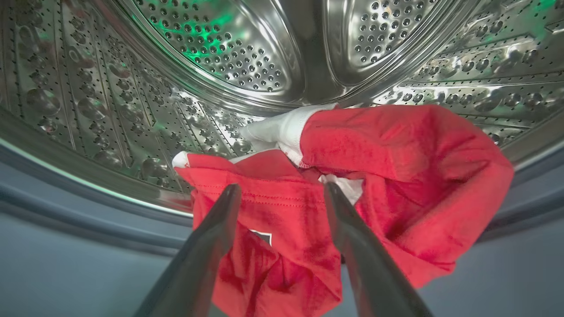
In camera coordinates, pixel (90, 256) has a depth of 128 millimetres.
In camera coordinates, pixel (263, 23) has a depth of 317 millimetres.
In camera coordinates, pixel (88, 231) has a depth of 134 millimetres.
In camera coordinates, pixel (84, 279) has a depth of 120 millimetres.
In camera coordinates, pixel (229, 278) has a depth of 129 millimetres.
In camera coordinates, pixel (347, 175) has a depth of 146 millimetres.
